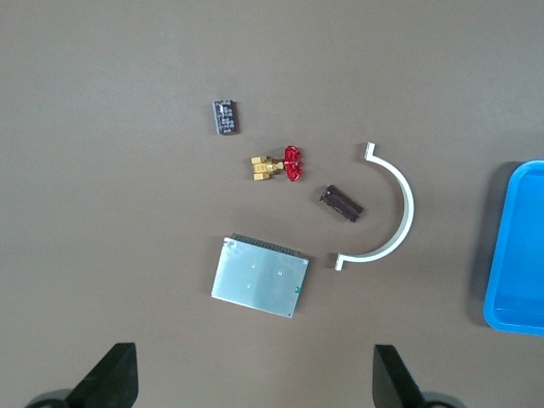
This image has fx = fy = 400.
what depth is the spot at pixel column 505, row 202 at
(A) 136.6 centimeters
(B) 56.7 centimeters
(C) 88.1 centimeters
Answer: B
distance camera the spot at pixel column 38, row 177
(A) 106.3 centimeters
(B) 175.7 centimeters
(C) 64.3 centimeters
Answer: C
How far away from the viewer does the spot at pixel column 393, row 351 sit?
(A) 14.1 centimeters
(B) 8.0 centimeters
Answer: A
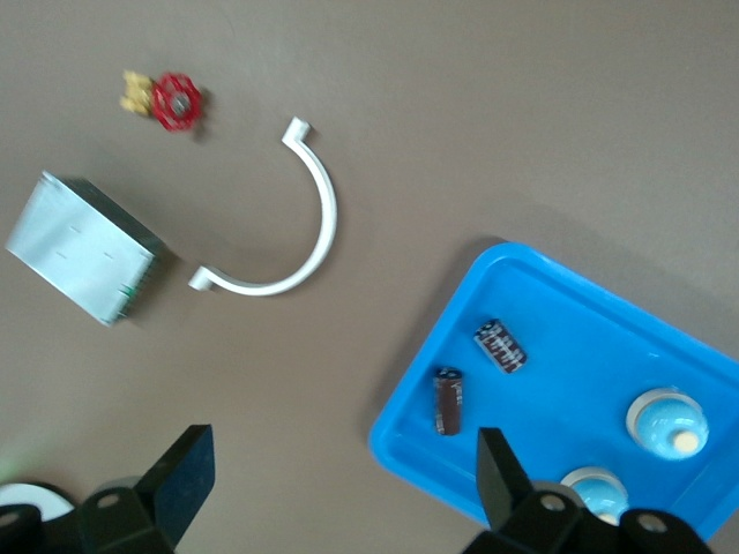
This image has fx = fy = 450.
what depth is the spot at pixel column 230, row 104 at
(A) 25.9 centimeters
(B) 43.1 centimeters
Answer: B
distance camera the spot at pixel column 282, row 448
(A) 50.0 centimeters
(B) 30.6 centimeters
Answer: A
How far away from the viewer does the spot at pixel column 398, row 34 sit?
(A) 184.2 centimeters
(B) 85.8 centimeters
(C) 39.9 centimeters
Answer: C
